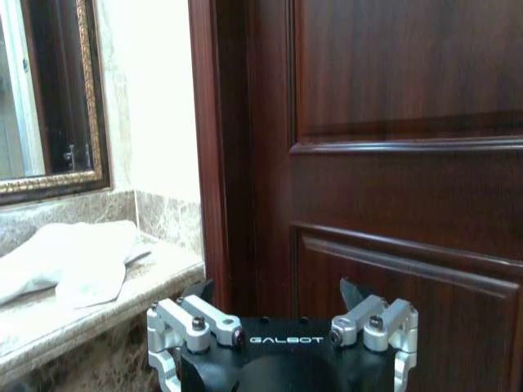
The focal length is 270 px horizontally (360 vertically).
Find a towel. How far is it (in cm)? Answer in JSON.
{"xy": [69, 260], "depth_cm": 58.9}
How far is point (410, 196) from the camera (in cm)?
48.4
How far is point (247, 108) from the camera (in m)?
0.683
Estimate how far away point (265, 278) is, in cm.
73.3
